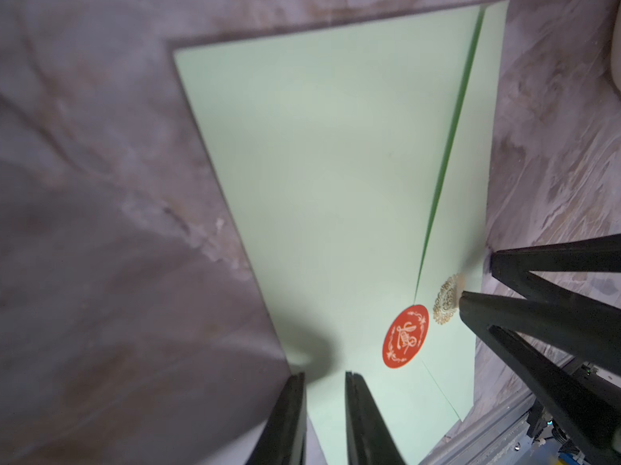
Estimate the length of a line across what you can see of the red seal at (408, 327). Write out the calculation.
Actual size ≈ 3.1 cm
Edges: (393, 368), (417, 304)
Apparent size = √((417 − 393)² + (368 − 304)²) = 68 px
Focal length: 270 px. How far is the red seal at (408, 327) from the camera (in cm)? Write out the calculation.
Distance = focal length × actual size ÷ apparent size = 270 × 3.1 ÷ 68 = 12.3 cm
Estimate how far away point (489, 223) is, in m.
0.134
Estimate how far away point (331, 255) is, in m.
0.086
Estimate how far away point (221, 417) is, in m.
0.082
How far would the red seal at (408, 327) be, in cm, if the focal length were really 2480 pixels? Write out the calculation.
Distance = focal length × actual size ÷ apparent size = 2480 × 3.1 ÷ 68 = 113.1 cm
